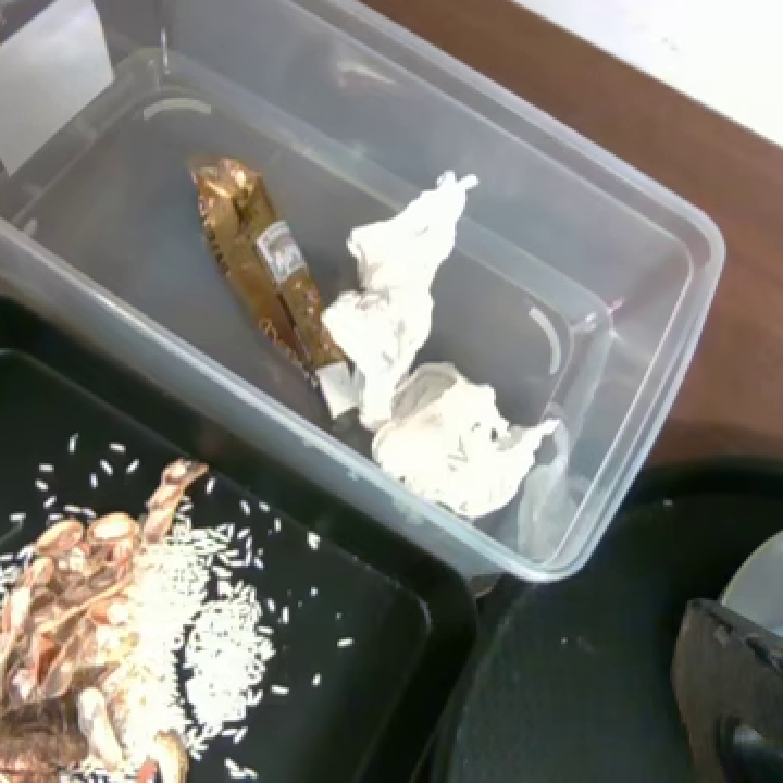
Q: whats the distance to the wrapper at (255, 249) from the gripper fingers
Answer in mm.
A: Approx. 289 millimetres
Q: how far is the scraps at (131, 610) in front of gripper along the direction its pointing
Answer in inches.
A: Approx. 6.4 inches
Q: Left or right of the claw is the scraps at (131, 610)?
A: Left
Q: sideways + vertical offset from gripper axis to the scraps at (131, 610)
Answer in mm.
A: 89 millimetres left, 147 millimetres down
